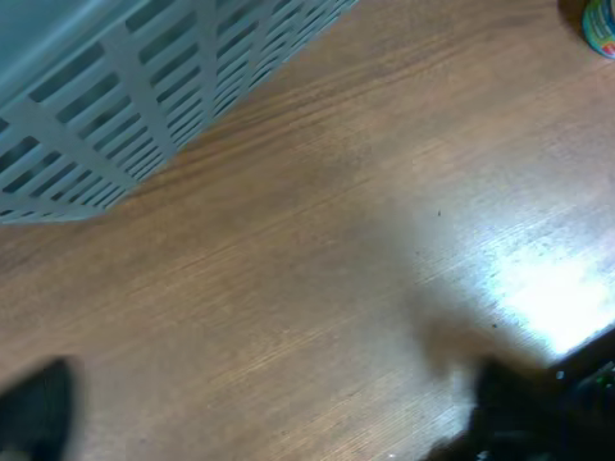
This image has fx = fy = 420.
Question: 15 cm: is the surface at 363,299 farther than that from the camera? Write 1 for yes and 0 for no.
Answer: 1

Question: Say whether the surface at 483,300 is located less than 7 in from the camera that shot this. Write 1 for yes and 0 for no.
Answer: 0

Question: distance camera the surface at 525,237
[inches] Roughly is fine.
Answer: 16 in

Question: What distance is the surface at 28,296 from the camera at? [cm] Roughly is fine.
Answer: 33 cm

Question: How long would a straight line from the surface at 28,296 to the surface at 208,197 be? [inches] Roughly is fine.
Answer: 7 in

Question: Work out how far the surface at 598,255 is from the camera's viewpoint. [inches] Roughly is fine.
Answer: 16 in

